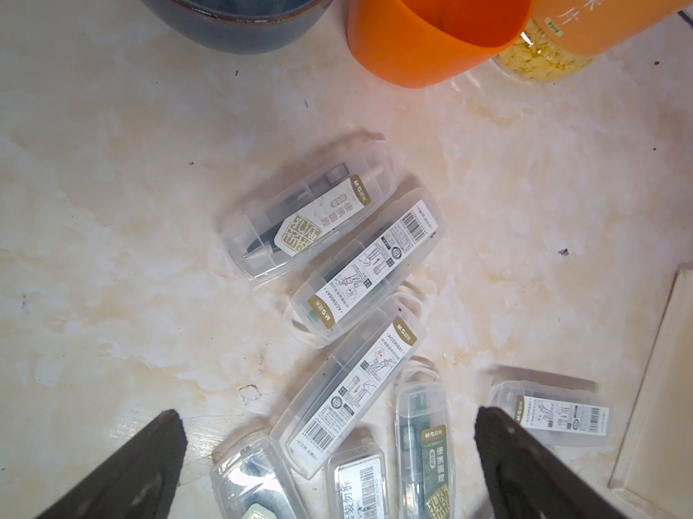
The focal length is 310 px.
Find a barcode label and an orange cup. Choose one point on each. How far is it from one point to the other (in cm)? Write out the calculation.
Barcode label: pixel (411, 222), depth ≈ 22.9 cm
Orange cup: pixel (420, 32), depth ≈ 17.0 cm
Offset across the image ≈ 9.2 cm
Depth offset = 22.9 − 17.0 = 5.9 cm
Total distance = √(offset across the image² + depth offset²) = √(9.2² + 5.9²) = 10.9 cm
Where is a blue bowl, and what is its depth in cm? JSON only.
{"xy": [246, 20], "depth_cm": 14.9}
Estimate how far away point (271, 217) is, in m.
0.203
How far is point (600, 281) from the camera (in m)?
0.310
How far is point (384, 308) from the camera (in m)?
0.227
